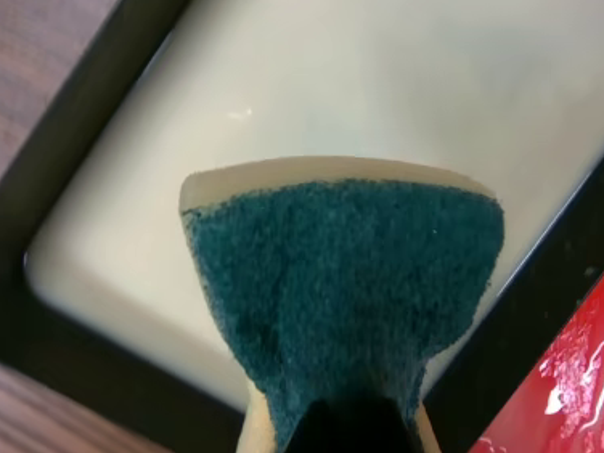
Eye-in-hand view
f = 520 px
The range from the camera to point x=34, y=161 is 6.7 inches.
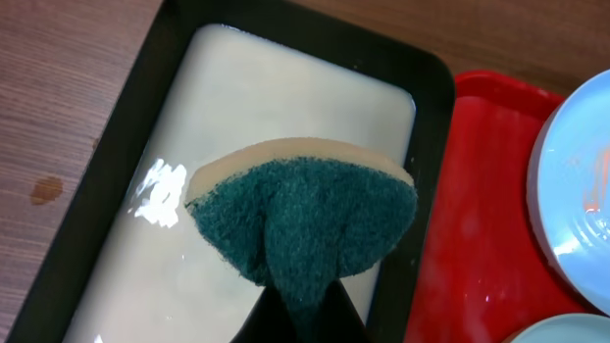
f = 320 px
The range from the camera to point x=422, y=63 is 8.2 inches.
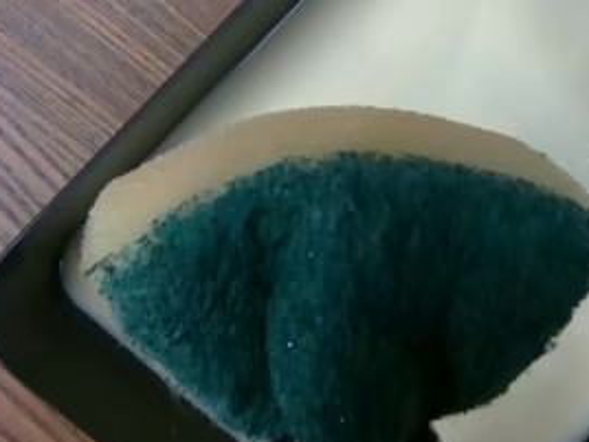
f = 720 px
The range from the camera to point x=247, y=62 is 8.4 inches.
